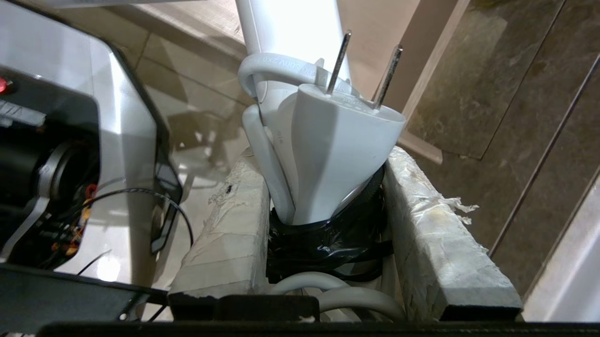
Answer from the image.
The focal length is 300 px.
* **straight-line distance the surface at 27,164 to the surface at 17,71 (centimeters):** 12.3
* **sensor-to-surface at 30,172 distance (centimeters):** 39.5
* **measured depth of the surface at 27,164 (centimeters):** 39.4
